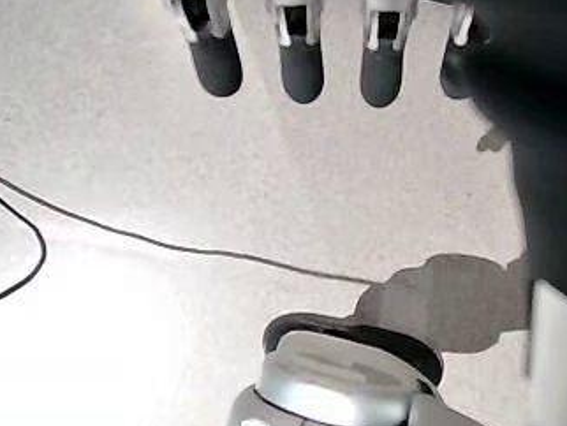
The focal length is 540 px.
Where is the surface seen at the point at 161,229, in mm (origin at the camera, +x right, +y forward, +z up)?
(-130, 606, -20)

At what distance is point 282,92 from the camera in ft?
2.132

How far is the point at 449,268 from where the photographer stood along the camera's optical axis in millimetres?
587

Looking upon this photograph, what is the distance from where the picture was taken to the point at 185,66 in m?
0.658

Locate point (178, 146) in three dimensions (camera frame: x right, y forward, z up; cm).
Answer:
(-11.3, 63.1, 7.0)

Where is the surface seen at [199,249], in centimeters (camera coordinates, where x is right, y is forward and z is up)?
(-8.9, 60.0, -4.1)

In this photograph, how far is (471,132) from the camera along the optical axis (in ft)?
2.047

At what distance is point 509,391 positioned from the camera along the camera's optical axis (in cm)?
54.9

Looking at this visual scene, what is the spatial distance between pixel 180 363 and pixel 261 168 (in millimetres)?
231

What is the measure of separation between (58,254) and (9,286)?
2.24 inches

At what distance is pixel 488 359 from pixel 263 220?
29.3 cm

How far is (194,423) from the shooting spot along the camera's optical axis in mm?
550

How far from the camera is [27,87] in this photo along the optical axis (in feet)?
2.138

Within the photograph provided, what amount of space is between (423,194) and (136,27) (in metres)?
0.377

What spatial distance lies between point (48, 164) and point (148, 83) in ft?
0.460

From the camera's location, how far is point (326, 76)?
0.654 meters

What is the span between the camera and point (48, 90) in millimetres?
650

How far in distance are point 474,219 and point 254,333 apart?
10.97 inches
